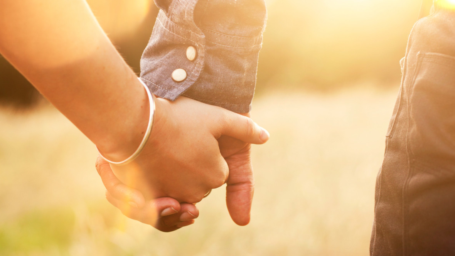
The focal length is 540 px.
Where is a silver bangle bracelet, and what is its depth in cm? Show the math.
Position in the image: (146, 131)
Edges: (122, 164), (152, 93)
Apparent size = sqrt((152 - 122)^2 + (164 - 93)^2) = 77 px
True size ≈ 6.2 cm
Distance from the camera = focal length * true size / apparent size = 540 * 6.2 / 77 = 43.5 cm
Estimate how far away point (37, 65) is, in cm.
37.7
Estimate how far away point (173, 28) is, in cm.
50.8
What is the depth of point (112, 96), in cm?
40.2
